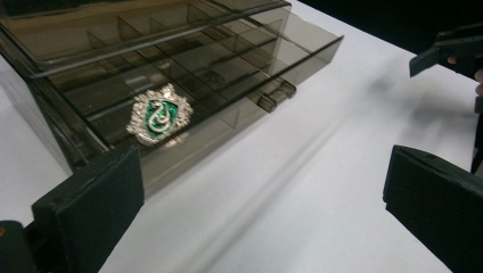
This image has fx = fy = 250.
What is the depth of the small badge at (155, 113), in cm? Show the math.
True span ≈ 3.7 cm
Endpoints: (128, 131), (182, 98)
Span in pixels = sqrt((182 - 128)^2 + (131 - 98)^2) = 63 px
Distance = focal length * true span / span in pixels = 250 * 3.7 / 63 = 14.7 cm
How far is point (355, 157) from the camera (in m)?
0.271
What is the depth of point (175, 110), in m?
0.147
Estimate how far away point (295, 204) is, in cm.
21.8
